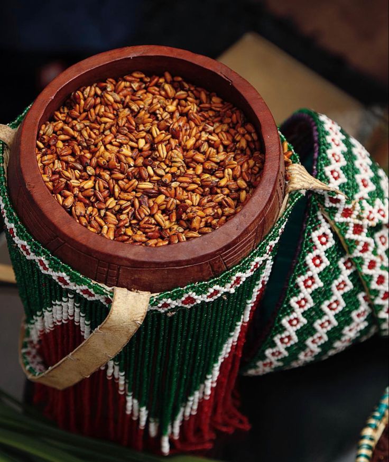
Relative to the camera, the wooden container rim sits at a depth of 44.1cm.
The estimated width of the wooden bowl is 12.8cm.
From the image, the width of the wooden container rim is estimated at 12.0cm.
